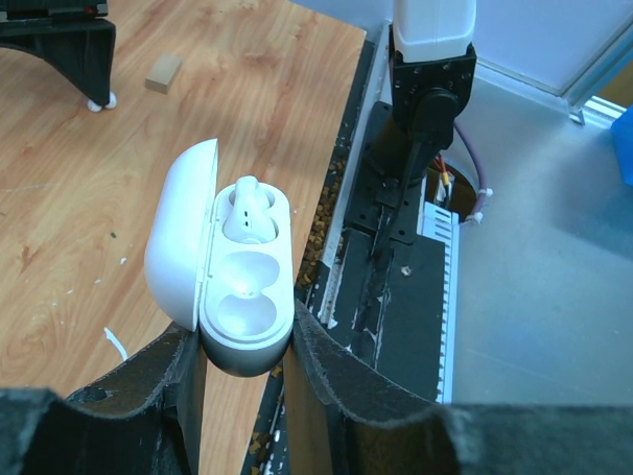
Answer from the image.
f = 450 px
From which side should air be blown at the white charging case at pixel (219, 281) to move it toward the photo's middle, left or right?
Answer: left
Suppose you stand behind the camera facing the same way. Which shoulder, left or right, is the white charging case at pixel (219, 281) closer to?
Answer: left
